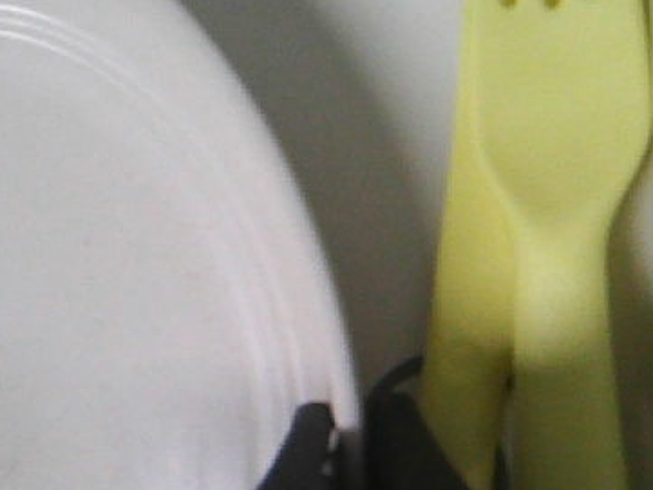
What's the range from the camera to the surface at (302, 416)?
10.8 cm
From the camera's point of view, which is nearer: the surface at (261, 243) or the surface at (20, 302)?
the surface at (261, 243)
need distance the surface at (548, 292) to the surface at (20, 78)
9.9 cm
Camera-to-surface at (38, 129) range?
15.5 cm
